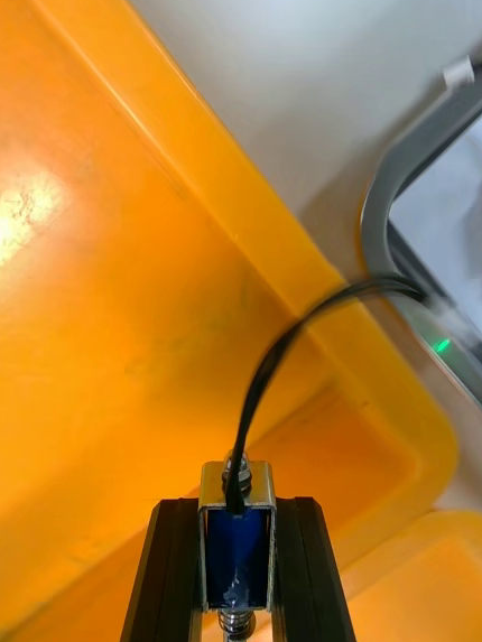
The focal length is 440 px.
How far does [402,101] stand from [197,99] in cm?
10.9

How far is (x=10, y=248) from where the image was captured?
0.544 ft

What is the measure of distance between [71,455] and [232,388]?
8.0 centimetres

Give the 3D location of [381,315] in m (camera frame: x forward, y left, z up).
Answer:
(0.198, -0.063, 0.003)

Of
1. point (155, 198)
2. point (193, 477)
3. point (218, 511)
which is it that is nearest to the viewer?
point (218, 511)

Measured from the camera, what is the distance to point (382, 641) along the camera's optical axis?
282mm

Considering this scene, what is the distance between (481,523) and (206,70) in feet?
0.637

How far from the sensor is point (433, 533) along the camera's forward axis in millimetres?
161

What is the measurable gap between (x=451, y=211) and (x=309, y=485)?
12.9 centimetres

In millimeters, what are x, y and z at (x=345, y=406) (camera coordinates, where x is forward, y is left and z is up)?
(196, -46, -37)

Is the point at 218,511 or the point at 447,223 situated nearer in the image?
the point at 218,511

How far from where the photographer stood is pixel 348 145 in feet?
0.569

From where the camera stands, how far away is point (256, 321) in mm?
192

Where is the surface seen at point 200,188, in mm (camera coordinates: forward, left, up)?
(105, 10, 32)

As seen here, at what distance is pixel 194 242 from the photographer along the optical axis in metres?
0.176

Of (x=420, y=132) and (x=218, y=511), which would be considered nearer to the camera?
(x=218, y=511)

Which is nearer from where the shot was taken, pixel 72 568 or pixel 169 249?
pixel 169 249

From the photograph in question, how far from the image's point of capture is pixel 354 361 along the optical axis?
0.128 m

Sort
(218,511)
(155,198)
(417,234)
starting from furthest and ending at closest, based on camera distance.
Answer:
(417,234) > (155,198) > (218,511)

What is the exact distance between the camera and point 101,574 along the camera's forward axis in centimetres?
22.4

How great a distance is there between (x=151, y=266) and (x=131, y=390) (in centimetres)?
5.7

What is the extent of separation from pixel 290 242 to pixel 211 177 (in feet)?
0.085

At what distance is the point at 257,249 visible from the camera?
0.369ft
